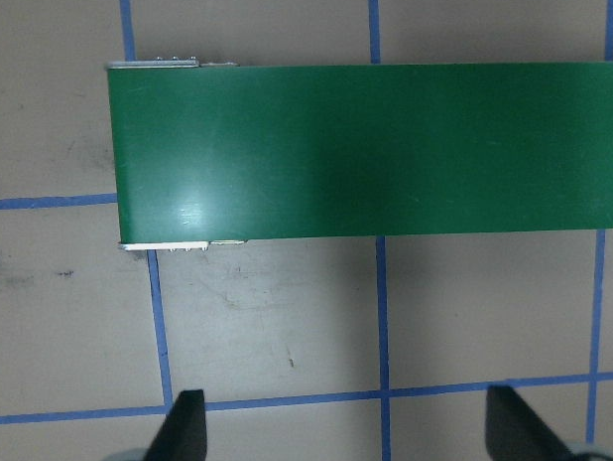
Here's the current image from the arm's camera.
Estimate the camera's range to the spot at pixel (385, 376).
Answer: Somewhere near 51.4 cm.
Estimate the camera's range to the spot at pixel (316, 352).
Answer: Somewhere near 50.7 cm.
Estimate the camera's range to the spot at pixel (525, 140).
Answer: Somewhere near 41.1 cm.
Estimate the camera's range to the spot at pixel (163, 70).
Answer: Somewhere near 38.9 cm.
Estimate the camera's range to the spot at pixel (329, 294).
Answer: Somewhere near 49.7 cm.
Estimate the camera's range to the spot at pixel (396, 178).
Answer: Somewhere near 40.9 cm.
